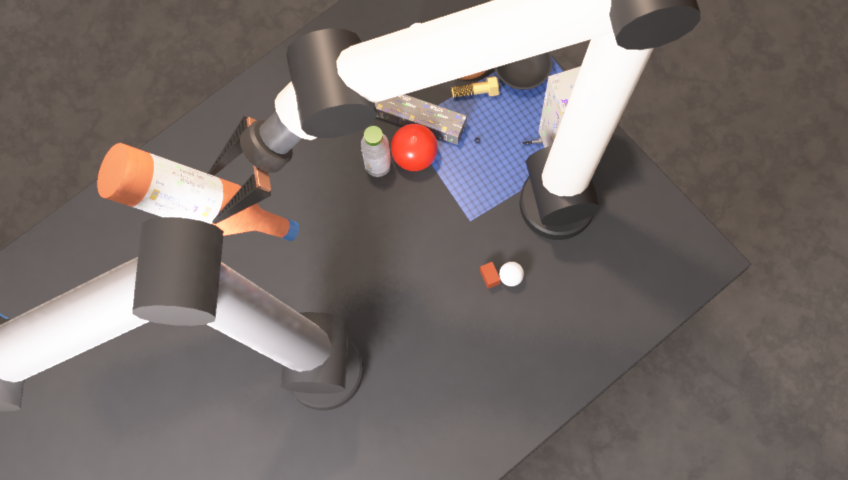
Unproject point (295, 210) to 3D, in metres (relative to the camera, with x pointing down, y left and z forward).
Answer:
(-0.050, 0.220, 2.040)

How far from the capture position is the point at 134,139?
10.094 ft

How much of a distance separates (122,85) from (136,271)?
185.1 centimetres

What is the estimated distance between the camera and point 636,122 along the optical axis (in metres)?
3.063

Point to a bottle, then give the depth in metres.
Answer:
(180, 192), 1.605 metres

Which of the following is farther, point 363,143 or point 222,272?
point 363,143

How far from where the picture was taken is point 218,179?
5.458 feet

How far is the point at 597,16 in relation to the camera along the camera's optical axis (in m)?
1.343

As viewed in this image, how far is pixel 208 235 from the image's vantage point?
1388 mm

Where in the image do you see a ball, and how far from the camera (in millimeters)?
(511, 273), 1958 millimeters

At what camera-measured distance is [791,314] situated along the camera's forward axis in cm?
290.3

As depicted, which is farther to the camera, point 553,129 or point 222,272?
point 553,129

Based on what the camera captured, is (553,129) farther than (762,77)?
No

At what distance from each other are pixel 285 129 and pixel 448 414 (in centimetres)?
61.1

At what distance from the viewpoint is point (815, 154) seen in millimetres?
3026

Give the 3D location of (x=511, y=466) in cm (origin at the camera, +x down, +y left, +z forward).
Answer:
(36.1, -14.0, 190.2)

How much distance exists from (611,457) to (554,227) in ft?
3.299

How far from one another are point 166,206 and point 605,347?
0.767m

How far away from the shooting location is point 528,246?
2012 millimetres
